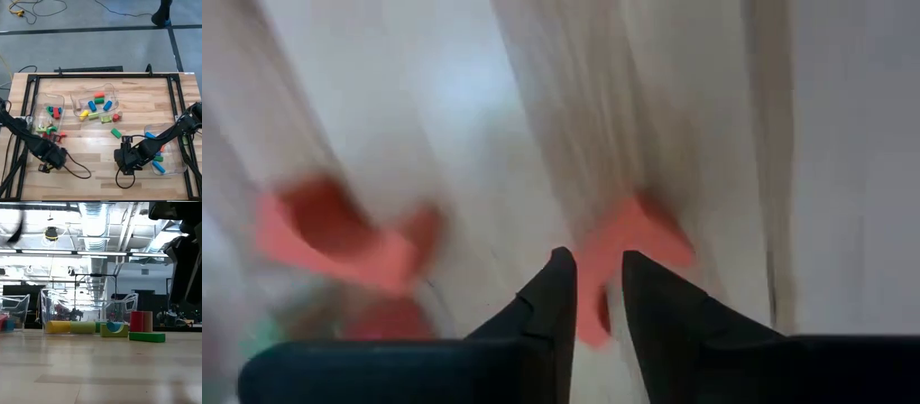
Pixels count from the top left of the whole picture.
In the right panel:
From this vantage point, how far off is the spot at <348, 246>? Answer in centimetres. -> 15.4 cm
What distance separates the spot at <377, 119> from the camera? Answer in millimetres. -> 156 mm
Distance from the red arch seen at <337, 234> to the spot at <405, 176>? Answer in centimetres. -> 3.9 cm
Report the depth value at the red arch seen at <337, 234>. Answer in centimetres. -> 15.7 cm
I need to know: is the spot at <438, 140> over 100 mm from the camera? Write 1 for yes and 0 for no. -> 1
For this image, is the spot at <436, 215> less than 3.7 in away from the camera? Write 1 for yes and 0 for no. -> 0
